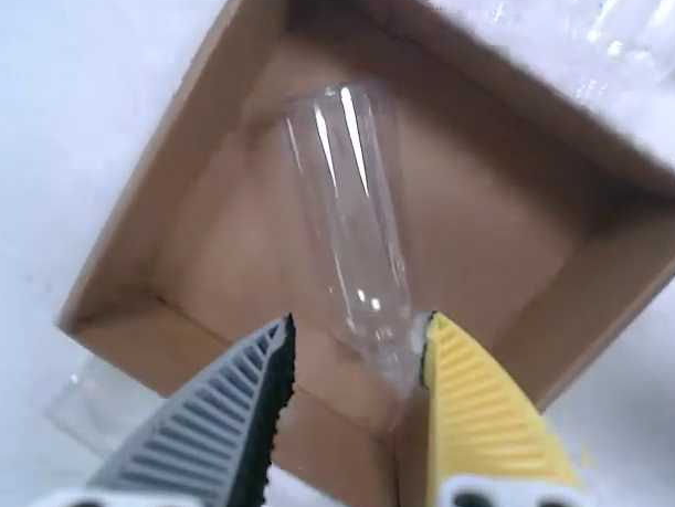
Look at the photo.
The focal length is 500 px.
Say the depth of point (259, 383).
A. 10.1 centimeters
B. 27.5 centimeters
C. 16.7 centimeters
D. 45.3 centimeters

A

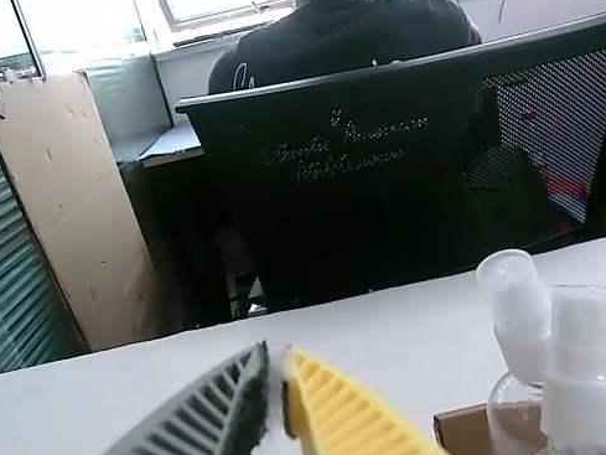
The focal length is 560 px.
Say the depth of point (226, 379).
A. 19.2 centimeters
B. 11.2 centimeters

B

